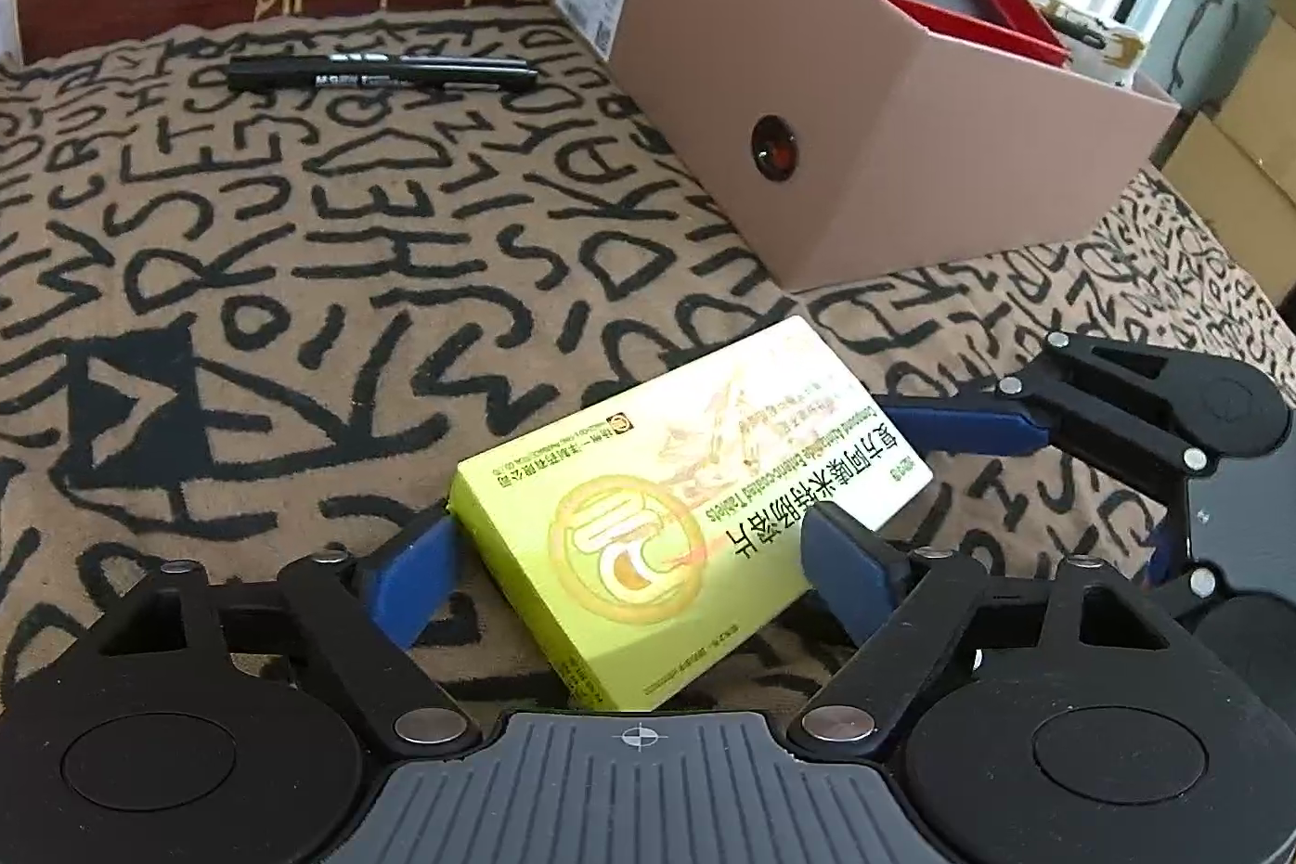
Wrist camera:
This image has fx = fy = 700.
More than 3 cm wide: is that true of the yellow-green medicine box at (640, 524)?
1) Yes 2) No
1
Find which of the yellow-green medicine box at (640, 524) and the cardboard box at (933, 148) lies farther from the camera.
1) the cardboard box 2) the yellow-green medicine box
1
